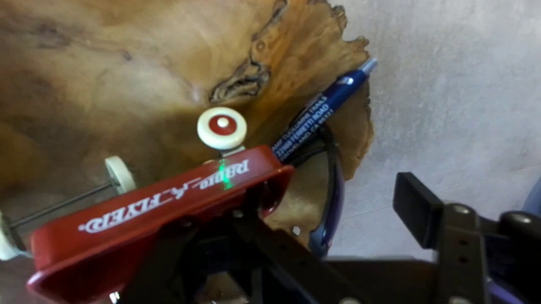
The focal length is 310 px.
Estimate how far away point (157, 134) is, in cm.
15.2
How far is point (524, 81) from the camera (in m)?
0.369
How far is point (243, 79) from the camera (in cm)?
14.2
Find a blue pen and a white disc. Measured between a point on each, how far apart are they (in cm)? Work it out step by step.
Blue pen: pixel (331, 98), depth ≈ 15.5 cm
White disc: pixel (226, 140), depth ≈ 13.2 cm
Gap in the image plane ≈ 5.4 cm
Depth gap = 15.5 − 13.2 = 2.3 cm
Distance = √(gap in the image plane² + depth gap²) = √(5.4² + 2.3²) = 5.9 cm
